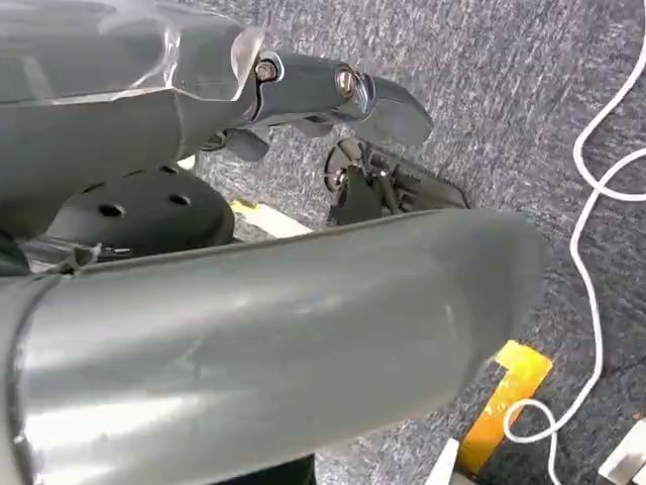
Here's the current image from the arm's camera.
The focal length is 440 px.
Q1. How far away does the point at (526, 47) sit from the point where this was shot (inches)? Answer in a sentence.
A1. The distance from the camera to the point at (526, 47) is 21.8 in.

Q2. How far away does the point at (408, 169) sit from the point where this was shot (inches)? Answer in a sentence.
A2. The distance from the camera to the point at (408, 169) is 25.6 in.

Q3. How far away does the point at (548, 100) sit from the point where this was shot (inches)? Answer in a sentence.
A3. The distance from the camera to the point at (548, 100) is 21.8 in.

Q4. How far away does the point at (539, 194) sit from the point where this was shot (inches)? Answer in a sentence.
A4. The distance from the camera to the point at (539, 194) is 22.9 in.

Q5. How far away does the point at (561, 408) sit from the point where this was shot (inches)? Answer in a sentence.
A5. The distance from the camera to the point at (561, 408) is 24.5 in.

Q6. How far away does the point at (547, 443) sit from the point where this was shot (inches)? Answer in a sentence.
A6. The distance from the camera to the point at (547, 443) is 25.2 in.

